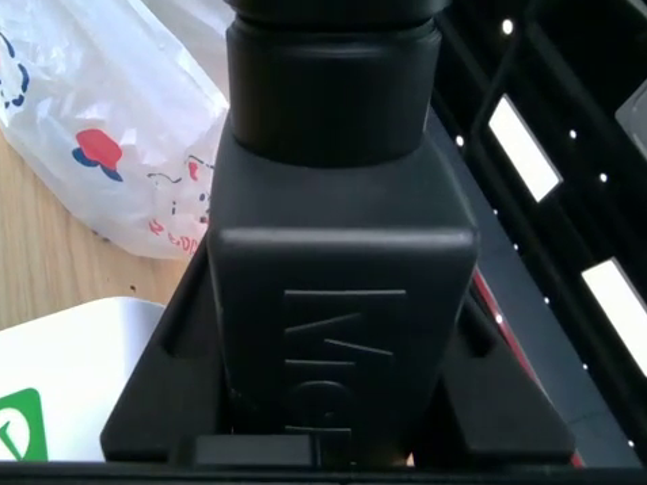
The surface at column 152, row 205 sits 23.4 cm from the camera.
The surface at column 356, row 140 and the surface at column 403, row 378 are 3.8 cm apart.
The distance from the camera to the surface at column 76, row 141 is 18.7 cm.
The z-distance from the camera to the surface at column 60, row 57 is 17.1 cm.
